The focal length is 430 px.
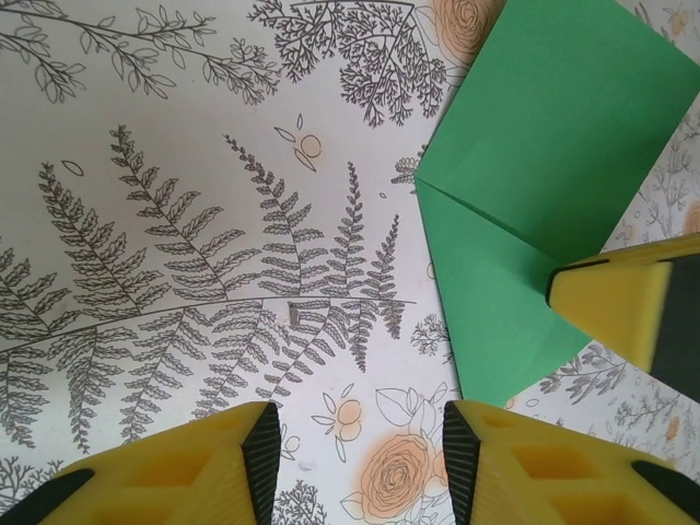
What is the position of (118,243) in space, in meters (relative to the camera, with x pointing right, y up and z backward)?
(-0.064, 0.005, -0.115)

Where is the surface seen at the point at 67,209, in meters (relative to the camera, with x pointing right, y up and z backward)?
(-0.074, 0.014, -0.108)

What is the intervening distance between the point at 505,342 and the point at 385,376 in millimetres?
60

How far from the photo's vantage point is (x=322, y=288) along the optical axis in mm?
151

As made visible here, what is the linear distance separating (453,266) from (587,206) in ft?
0.218

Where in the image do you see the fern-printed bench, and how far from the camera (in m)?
(165,219), 0.121 m

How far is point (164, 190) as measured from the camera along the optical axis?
120mm

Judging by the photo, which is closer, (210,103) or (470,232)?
(210,103)

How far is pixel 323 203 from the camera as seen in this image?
5.79 inches

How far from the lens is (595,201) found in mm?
185

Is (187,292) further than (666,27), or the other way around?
(666,27)

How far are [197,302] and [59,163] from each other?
51 mm

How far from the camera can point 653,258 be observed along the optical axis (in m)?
0.137

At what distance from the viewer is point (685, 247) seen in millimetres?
142

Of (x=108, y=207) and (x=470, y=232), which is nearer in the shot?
(x=108, y=207)

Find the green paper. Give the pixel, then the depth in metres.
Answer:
(547, 142), 0.175 metres

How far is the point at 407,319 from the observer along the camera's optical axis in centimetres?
17.4

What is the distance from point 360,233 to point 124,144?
8.0 centimetres

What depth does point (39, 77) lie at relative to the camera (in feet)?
0.334
